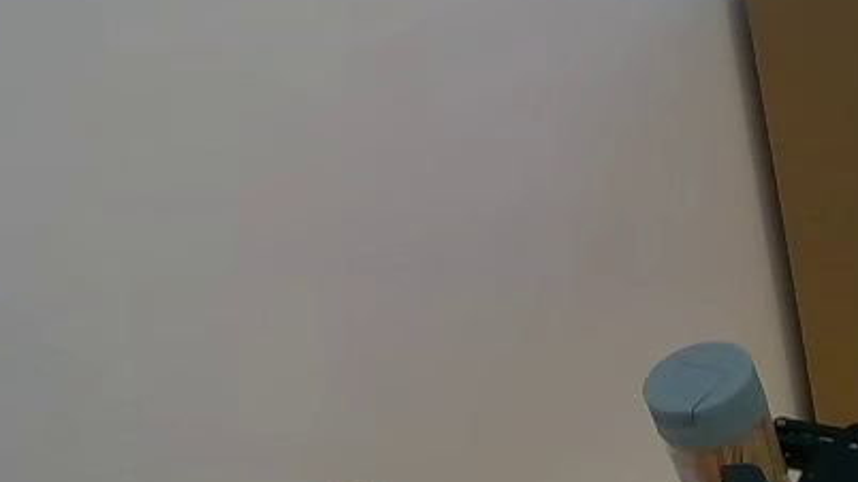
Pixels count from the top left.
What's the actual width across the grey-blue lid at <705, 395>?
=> 0.049 meters.
